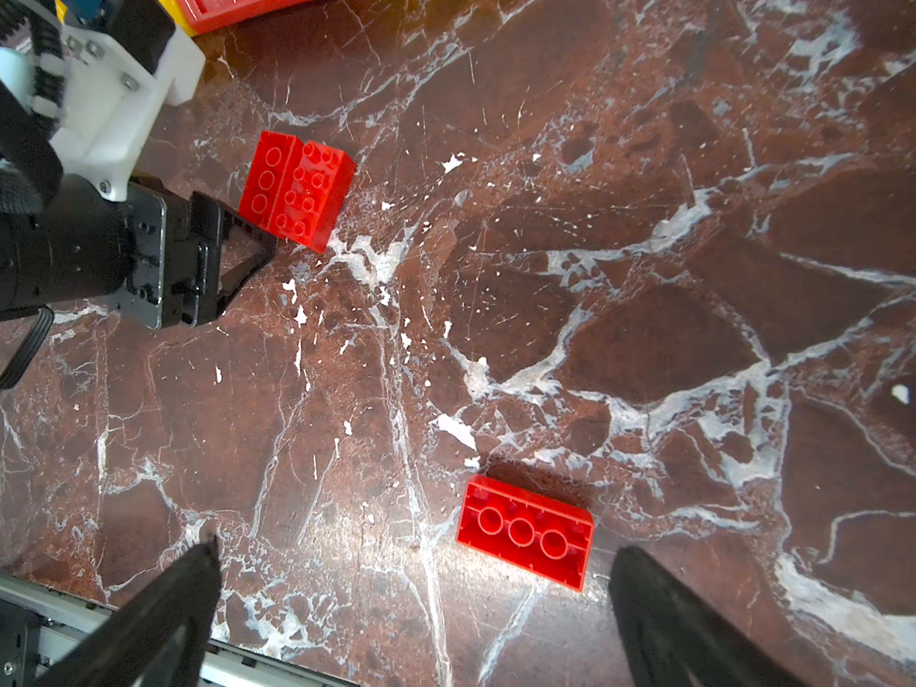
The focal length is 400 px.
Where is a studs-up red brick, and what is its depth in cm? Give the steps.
Pixel: (300, 177)
Endpoints: (250, 170), (341, 205)
Size in pixels = sqrt((341 - 250)^2 + (205 - 170)^2) = 97 px
Actual size ≈ 7.0 cm
Depth = focal length * actual size / size in pixels = 400 * 7.0 / 97 = 28.9 cm
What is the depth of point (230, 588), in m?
0.288
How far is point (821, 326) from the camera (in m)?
0.188
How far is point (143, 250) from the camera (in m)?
0.201
